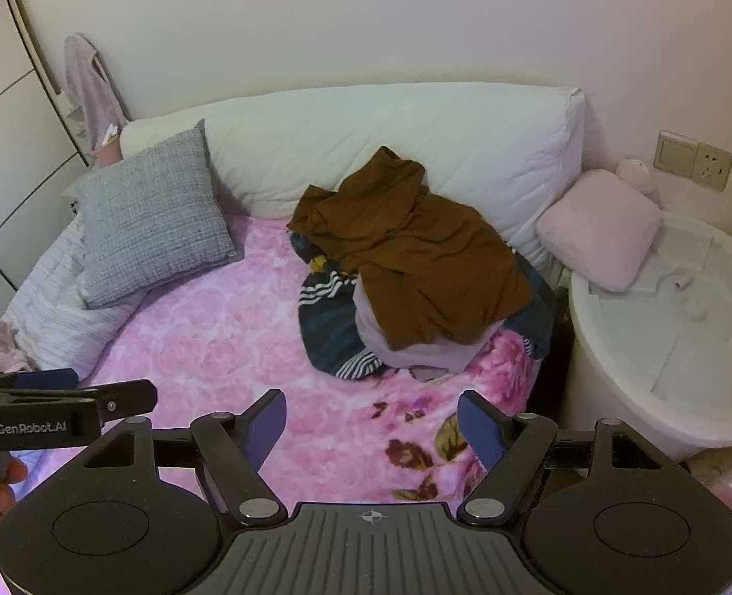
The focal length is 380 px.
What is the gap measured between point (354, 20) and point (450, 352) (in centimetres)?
70.4

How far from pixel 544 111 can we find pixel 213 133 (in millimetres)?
777

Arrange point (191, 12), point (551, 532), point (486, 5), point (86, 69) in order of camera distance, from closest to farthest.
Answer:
point (551, 532), point (486, 5), point (191, 12), point (86, 69)

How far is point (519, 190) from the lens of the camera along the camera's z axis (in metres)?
0.59

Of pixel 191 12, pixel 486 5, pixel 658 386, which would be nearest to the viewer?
pixel 658 386

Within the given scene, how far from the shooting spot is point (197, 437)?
0.08 meters

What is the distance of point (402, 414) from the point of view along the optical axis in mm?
525

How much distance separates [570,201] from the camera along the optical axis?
1.943 ft

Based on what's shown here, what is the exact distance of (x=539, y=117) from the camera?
527 millimetres

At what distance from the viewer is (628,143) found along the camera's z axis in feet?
1.89

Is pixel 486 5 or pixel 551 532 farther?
pixel 486 5

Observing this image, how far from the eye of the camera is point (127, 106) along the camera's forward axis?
122.3 cm

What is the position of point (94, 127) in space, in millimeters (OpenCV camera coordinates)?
(-1227, -765, 1280)

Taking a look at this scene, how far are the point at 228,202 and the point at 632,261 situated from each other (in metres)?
0.95

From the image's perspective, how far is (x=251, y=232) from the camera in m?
0.93

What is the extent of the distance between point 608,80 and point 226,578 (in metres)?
0.79

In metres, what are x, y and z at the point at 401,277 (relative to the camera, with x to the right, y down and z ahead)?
(0.054, -0.031, 0.578)

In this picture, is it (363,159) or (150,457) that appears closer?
(150,457)

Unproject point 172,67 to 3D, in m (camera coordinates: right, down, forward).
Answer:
(-0.643, -0.758, 0.976)

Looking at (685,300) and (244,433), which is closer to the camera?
(244,433)

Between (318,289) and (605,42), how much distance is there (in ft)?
2.31

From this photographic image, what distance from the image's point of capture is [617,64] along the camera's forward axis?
18.87 inches

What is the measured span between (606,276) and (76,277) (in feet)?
4.19
